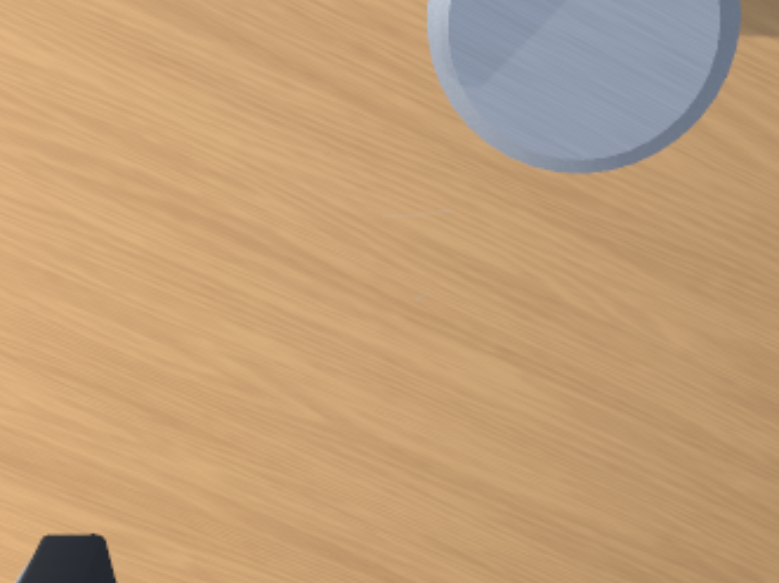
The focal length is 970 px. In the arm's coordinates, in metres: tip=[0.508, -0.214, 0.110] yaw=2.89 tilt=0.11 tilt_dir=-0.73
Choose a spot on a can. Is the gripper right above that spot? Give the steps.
Can: pixel (584, 10)
Where the gripper would land: (517, 128)
Error right in the picture ≈ 0.015 m
Error up in the picture ≈ 0.062 m
Picture right, in the arm's axes = (cos(yaw), sin(yaw)) = (cos(2.89), sin(2.89)) = (-0.969, 0.249)
Picture up, in the arm's axes = (-sin(yaw), cos(yaw)) = (-0.249, -0.969)
Move = error right × picture right + error up × picture up = 0.015 × (-0.969, 0.249) + 0.062 × (-0.249, -0.969) = (-0.030, -0.056) m
New position = tip + move = (0.508, -0.214) + (-0.030, -0.056) = (0.478, -0.270) m
Length of the move = √((-0.030)² + (-0.056)²) = 0.064 m
Lined up (within 0.02 m)? 0.064 ≥ 0.02, so no
